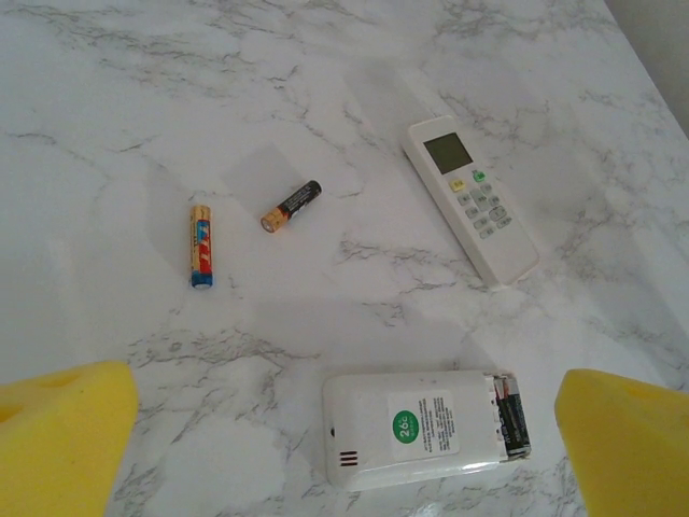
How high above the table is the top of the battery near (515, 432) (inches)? 0.7 in
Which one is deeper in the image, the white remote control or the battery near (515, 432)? the white remote control
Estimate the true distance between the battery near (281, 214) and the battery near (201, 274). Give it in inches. 2.2 in
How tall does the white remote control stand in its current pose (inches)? 0.7 in
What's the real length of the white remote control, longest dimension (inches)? 5.1 in
